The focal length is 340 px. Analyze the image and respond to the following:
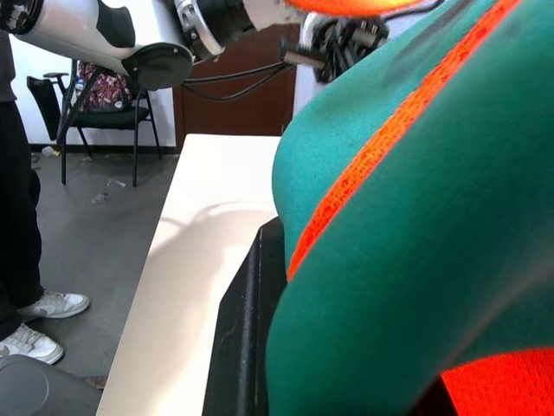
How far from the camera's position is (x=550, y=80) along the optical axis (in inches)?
1.68

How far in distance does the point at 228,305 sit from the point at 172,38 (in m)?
0.31

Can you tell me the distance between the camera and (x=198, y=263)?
35.0 centimetres

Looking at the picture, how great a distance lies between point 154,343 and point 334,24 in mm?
287

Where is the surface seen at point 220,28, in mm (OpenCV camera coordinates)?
(-48, -166, 314)

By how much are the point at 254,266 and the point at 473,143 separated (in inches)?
1.80

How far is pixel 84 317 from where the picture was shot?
1.22 meters

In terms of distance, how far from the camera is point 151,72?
1.053 ft

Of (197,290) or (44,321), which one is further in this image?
(44,321)

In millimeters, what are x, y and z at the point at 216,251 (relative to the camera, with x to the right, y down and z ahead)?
(-60, 48, 369)

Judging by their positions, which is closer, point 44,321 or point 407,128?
point 407,128

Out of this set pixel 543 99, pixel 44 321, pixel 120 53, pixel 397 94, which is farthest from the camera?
pixel 44 321

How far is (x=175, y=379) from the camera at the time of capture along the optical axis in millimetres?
237

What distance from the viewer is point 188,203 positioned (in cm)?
46.1

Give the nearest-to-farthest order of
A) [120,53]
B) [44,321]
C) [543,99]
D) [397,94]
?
[543,99], [397,94], [120,53], [44,321]

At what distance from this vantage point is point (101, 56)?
0.30 meters

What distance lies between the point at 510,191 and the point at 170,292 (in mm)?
305

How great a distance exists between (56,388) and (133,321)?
0.610 ft

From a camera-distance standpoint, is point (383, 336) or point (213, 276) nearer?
point (383, 336)

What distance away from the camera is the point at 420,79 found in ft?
0.21

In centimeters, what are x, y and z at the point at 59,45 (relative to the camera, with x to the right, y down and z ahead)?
(-17.5, -13.3, 27.6)

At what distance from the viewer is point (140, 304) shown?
0.30 meters

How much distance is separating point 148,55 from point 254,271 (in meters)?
0.30
